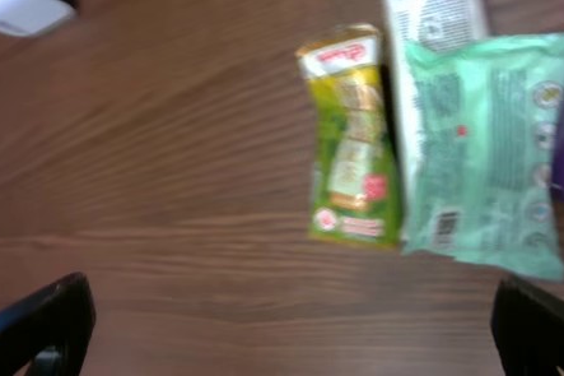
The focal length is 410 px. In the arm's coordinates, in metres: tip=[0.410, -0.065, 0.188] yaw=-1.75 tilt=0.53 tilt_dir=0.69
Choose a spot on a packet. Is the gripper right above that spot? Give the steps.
Packet: pixel (490, 87)
Spot straight below the gripper: (404, 180)
Offset right in the image: about 0.043 m
Offset up in the image: about 0.053 m
Image right, in the arm's axes = (cos(yaw), sin(yaw)) = (cos(-1.75), sin(-1.75)) = (-0.178, -0.984)
Image up, in the arm's axes = (-sin(yaw), cos(yaw)) = (0.984, -0.178)
Move = offset right * image right + offset up * image up = 0.043 * (-0.178, -0.984) + 0.053 * (0.984, -0.178) = (0.044, -0.052) m
Goal = tip + move = (0.410, -0.065) + (0.044, -0.052) = (0.454, -0.117) m
Distance to move = sqrt(0.044^2 + (-0.052)^2) = 0.068 m
Lined up (within 0.02 m)? 0.068 >= 0.02, so no
